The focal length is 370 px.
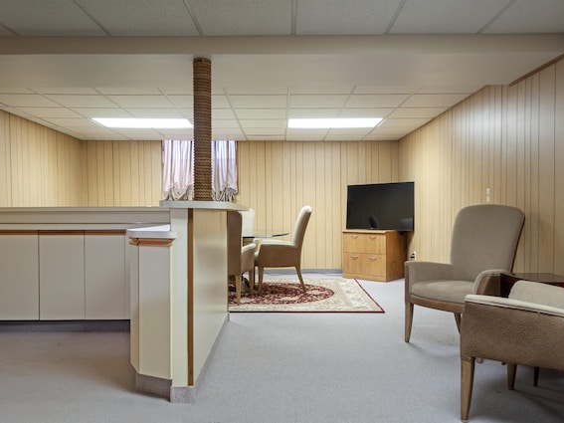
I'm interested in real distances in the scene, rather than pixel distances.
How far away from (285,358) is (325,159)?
176 inches

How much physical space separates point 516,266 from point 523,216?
73 centimetres

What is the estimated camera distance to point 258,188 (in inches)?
258

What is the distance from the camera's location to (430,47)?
276 cm

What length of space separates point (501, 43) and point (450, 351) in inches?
90.0

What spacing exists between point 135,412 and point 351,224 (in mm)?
4868

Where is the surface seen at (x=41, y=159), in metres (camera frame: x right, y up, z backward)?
(-3.44, 0.74, -5.38)

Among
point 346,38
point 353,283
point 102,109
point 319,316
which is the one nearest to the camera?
point 346,38

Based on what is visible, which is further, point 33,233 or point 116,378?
point 33,233

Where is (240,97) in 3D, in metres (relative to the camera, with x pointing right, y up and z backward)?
(-0.45, 1.25, -4.08)

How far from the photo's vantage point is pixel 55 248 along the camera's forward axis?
3.16 m

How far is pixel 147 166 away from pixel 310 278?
3.40m

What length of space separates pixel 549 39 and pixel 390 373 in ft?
8.48

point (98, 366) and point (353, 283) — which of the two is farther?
point (353, 283)

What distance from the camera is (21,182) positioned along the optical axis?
4949 mm

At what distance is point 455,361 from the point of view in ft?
8.28

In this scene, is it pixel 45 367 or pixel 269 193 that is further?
pixel 269 193

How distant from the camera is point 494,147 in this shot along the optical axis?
3528mm

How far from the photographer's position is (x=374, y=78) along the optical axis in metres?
3.25

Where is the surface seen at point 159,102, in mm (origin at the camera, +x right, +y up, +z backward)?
(-1385, 1241, -4256)

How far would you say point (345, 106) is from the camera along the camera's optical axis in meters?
4.46

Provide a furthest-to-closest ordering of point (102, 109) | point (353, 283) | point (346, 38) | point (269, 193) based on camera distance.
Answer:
1. point (269, 193)
2. point (353, 283)
3. point (102, 109)
4. point (346, 38)

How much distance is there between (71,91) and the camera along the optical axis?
3.88 metres
